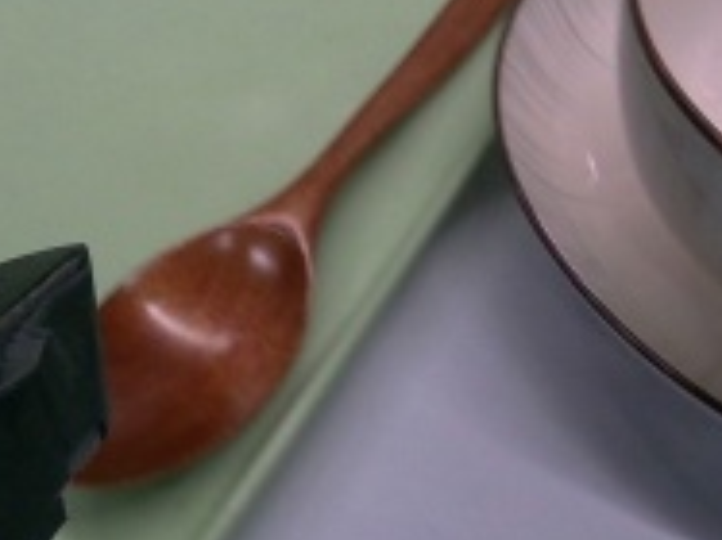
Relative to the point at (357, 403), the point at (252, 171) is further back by 3 cm.
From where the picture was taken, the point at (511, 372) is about 18 cm away.
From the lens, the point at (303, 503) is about 17 cm away.
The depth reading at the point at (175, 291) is 18 cm.
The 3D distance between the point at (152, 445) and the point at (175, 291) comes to 3 cm.
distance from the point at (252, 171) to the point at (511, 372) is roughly 8 cm
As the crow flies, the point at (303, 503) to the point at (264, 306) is 4 cm.
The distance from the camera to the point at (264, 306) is 18 cm.
